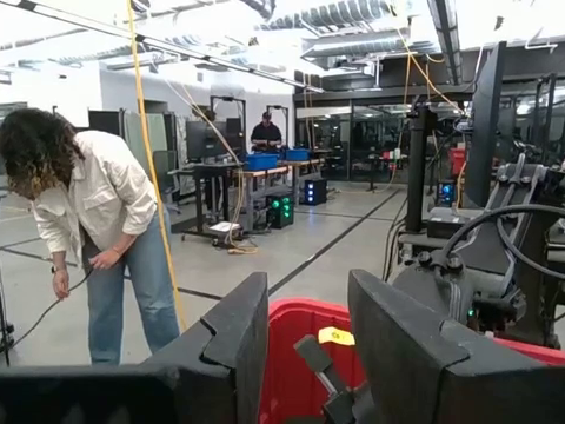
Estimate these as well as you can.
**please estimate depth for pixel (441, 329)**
roughly 7.0cm

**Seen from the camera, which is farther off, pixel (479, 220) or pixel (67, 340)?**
pixel (67, 340)

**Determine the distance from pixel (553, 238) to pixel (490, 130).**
roughly 36.3cm

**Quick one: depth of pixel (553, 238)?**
roughly 108.4cm

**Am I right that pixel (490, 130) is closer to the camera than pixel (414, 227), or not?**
yep

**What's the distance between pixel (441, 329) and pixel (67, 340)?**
roughly 289.0cm

